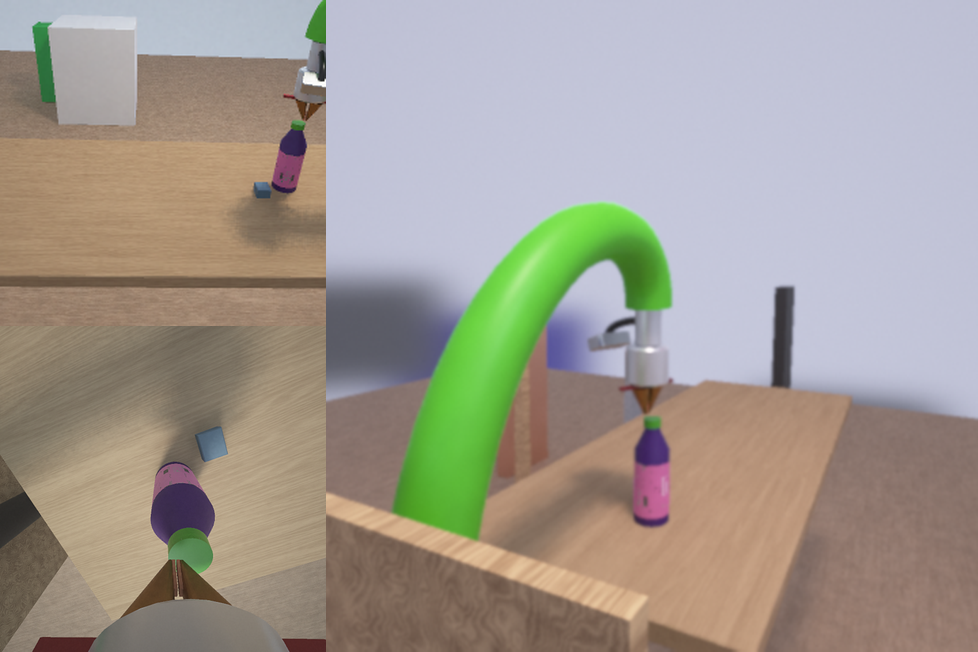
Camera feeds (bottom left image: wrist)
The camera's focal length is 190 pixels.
Q: How far back from the lens is the bottle at [183, 516]?
A: 14.8 cm B: 8.5 cm
A: A
Q: i need the depth for the surface at [46, 339]
A: 77.3 cm B: 23.1 cm C: 51.7 cm D: 34.5 cm
A: B
Q: In terms of depth, which comes first from the camera: the surface at [0, 599] or the surface at [156, 544]?
A: the surface at [156, 544] B: the surface at [0, 599]
A: A
Q: What's the distance from my viewpoint to the block at [211, 443]?
A: 47.7 cm B: 13.2 cm C: 25.0 cm
A: C
Q: Any idea how far the block at [211, 443] is from the surface at [57, 609]?
A: 392.7 cm B: 188.6 cm
A: B
